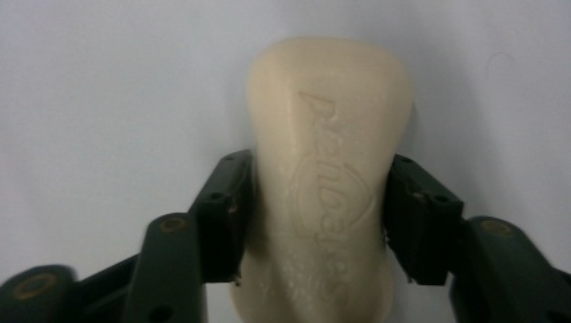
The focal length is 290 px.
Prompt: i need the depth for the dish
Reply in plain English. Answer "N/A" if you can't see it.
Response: N/A

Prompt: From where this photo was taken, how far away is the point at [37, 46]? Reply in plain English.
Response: The depth of the point at [37, 46] is 11.2 centimetres.

